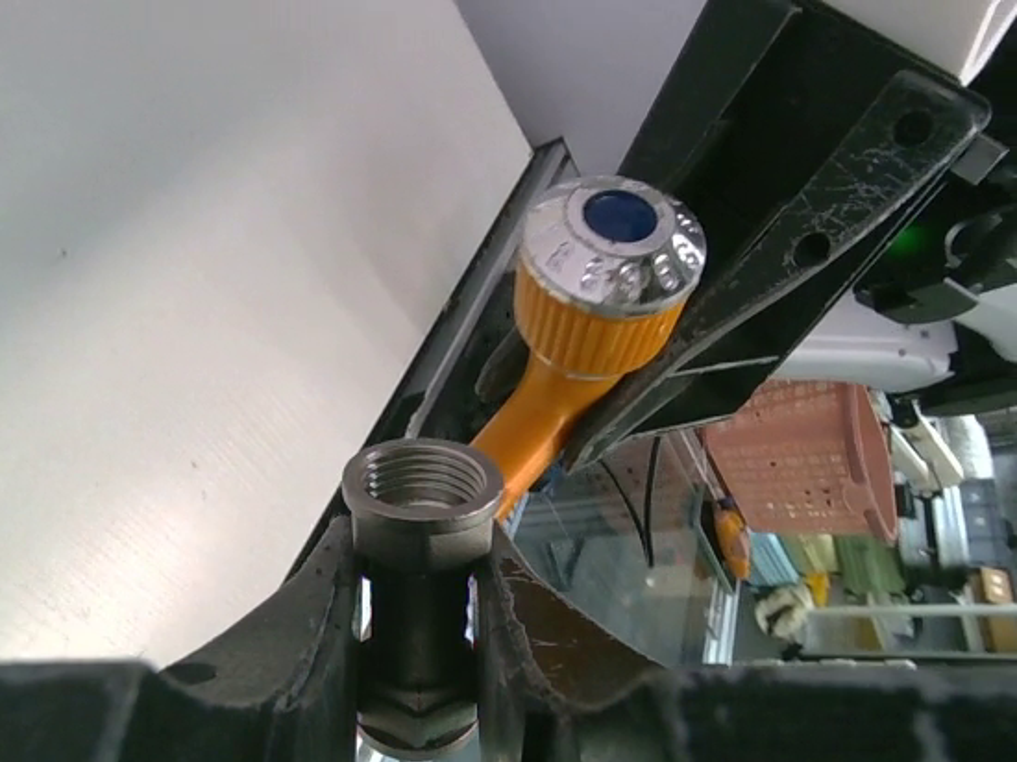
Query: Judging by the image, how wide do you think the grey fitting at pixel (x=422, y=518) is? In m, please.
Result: The estimated width of the grey fitting at pixel (x=422, y=518) is 0.022m.
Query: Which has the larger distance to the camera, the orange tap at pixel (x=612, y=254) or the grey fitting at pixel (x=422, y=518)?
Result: Between the orange tap at pixel (x=612, y=254) and the grey fitting at pixel (x=422, y=518), the more distant from the lens is the orange tap.
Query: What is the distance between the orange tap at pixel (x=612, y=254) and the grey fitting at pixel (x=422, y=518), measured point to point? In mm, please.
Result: Between the orange tap at pixel (x=612, y=254) and the grey fitting at pixel (x=422, y=518), the distance is 74mm.
